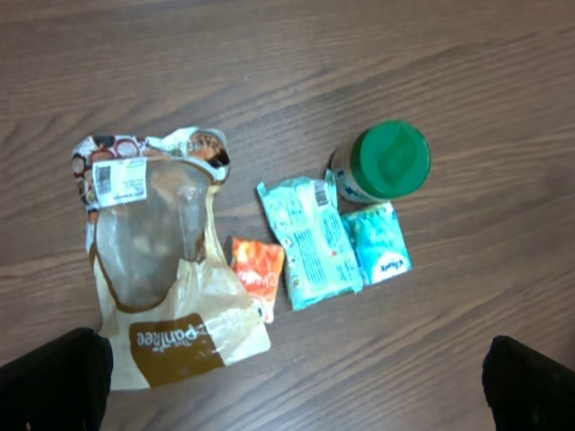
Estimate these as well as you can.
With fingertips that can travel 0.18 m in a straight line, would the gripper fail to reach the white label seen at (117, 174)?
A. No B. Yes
B.
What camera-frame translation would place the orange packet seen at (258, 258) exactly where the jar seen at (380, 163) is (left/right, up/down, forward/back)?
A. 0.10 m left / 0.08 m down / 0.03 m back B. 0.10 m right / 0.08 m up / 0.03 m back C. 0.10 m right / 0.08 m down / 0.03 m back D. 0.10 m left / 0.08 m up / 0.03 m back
B.
